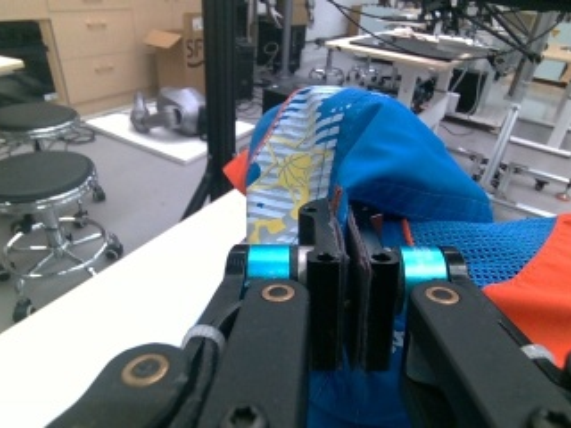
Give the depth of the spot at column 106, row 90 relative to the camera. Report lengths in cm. 267.8 centimeters.
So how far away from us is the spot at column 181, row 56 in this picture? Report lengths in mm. That's 2691 millimeters.
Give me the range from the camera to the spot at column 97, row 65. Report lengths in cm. Estimated at 256.4 centimeters.
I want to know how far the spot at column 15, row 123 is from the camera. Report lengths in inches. I'd say 54.7 inches.
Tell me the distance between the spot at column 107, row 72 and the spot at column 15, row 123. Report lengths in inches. Somewhere around 56.3 inches.
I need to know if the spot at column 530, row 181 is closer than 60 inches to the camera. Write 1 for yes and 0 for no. 0
